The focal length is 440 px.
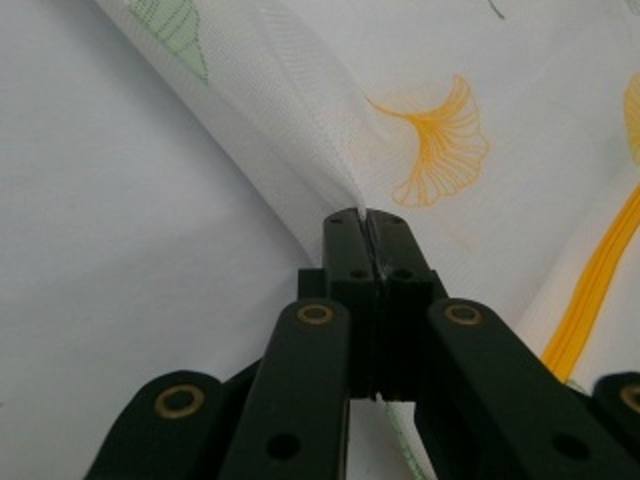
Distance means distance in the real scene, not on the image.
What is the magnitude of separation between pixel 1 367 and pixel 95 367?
0.060 ft

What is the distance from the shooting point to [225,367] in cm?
11.1

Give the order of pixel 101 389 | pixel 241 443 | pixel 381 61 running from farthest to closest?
pixel 381 61, pixel 101 389, pixel 241 443

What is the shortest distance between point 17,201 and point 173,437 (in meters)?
0.08

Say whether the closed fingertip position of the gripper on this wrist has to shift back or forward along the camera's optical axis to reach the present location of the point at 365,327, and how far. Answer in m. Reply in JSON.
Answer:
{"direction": "back", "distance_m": 0.028}

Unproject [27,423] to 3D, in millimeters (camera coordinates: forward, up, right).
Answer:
(91, -39, -62)

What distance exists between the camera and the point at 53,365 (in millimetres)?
96

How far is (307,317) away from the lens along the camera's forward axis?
0.07 metres

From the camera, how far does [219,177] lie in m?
0.11

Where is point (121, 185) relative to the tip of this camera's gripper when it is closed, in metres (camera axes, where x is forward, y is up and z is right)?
(0.000, 0.016, -0.061)

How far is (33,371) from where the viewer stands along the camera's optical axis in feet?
0.31

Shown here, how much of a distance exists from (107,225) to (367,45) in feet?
0.37

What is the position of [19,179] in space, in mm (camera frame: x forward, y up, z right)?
(102, 14, -71)

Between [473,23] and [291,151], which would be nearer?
[291,151]

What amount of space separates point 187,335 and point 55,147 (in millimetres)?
57

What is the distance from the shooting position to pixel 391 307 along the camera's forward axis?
8.3 cm

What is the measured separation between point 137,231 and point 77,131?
0.03 meters

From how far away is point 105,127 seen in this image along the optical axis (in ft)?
0.37

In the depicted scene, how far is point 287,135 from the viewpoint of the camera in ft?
0.39

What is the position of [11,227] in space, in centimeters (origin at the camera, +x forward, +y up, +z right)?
(9.9, 0.3, -7.1)

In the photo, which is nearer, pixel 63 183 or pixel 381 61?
pixel 63 183

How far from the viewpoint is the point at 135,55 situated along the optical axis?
0.11m

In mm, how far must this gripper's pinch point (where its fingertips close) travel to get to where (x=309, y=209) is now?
20

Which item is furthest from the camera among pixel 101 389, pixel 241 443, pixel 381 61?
pixel 381 61

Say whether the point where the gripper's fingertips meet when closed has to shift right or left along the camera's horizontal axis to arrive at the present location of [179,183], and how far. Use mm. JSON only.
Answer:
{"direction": "left", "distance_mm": 48}
